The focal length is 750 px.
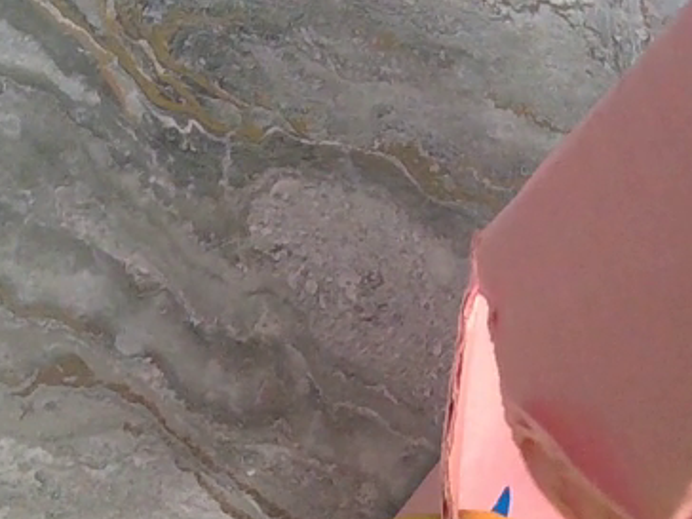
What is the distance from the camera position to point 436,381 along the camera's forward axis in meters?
0.222

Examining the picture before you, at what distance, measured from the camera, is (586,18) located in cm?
30.9

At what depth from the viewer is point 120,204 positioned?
18.4cm

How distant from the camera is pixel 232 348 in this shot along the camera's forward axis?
0.191m

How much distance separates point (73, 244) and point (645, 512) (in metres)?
0.147

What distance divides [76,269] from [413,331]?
0.095 meters

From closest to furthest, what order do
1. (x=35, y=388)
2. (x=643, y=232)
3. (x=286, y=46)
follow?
(x=643, y=232), (x=35, y=388), (x=286, y=46)

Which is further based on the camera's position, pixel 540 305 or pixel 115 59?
pixel 115 59

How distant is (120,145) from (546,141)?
6.18 inches

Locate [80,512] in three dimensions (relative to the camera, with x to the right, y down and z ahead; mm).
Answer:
(-56, 54, 164)

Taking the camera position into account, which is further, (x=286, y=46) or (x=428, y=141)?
(x=428, y=141)

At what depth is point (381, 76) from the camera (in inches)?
9.38

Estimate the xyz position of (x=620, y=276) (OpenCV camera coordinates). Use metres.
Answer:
(0.024, 0.001, 0.062)

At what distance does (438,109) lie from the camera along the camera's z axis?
24.9cm

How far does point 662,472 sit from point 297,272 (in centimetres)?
15.3

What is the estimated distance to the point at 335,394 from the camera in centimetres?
20.3

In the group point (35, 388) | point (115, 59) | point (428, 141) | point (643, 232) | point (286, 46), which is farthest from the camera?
point (428, 141)

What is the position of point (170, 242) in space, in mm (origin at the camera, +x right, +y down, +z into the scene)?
(-42, -4, 188)

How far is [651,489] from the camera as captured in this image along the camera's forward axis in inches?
2.32

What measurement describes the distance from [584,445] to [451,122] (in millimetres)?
195

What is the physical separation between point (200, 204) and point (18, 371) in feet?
0.191

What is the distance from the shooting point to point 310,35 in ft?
0.745

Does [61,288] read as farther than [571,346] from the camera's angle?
Yes
